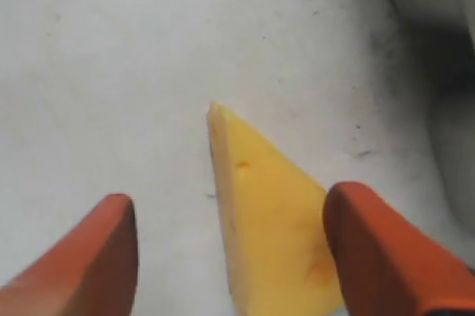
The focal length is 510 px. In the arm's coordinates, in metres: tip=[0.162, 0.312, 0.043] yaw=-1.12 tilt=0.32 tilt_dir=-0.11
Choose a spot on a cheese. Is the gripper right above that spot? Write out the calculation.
Cheese: at (280, 265)
Going straight down, the gripper lands at: (222, 199)
Offset right in the image ≈ 0.016 m
Offset up in the image ≈ -0.017 m
Image right, in the arm's axes = (cos(yaw), sin(yaw)) = (cos(-1.12), sin(-1.12)) = (0.436, -0.900)
Image up, in the arm's axes = (-sin(yaw), cos(yaw)) = (0.900, 0.436)
Move = offset right · image right + offset up · image up = 0.016 · (0.436, -0.900) + (-0.017) · (0.900, 0.436) = (-0.008, -0.022) m
Goal = tip + move = (0.162, 0.312) + (-0.008, -0.022) = (0.154, 0.290) m
Length of the move = √((-0.008)² + (-0.022)²) = 0.023 m
Lined up (within 0.02 m)? 0.023 ≥ 0.02, so no
